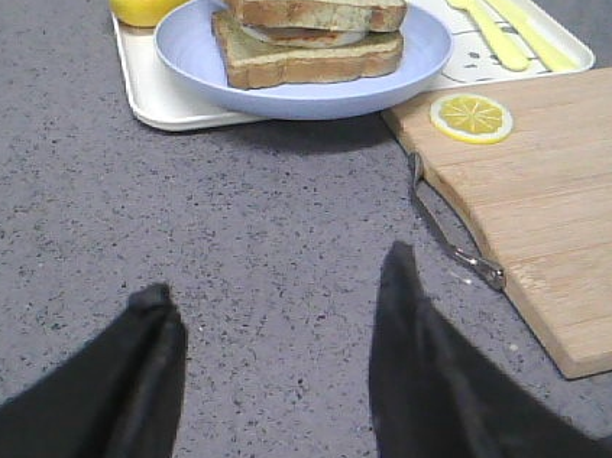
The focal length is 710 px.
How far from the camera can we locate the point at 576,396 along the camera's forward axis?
1.164 ft

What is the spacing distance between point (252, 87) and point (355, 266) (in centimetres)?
16.5

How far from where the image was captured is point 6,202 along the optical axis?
43.3cm

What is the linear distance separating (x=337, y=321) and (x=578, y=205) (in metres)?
0.17

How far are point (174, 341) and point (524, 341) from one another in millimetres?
303

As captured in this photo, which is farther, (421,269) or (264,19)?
(264,19)

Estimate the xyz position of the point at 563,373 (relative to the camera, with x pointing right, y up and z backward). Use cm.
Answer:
(12.6, -7.0, -35.9)

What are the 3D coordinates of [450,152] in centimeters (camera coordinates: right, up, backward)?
(9.5, 5.1, -46.6)

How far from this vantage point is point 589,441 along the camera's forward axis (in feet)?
0.26

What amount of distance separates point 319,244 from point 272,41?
0.18m

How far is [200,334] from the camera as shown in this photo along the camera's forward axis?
369 mm

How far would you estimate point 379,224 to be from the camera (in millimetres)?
436

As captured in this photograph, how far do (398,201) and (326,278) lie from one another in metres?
0.08

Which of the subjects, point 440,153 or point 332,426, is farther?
point 440,153

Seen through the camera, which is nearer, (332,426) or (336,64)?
(332,426)

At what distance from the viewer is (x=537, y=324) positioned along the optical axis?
0.37 metres

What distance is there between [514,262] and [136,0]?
1.190 feet

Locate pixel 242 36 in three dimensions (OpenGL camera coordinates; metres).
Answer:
(-0.048, 0.146, -0.527)

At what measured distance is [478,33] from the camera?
620 millimetres

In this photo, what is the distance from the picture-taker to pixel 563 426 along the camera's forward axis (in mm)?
83

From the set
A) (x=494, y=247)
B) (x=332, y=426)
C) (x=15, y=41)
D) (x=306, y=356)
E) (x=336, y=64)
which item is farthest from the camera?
(x=15, y=41)

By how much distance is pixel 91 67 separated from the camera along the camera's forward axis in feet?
1.81

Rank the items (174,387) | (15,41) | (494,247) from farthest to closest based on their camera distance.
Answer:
(15,41), (494,247), (174,387)
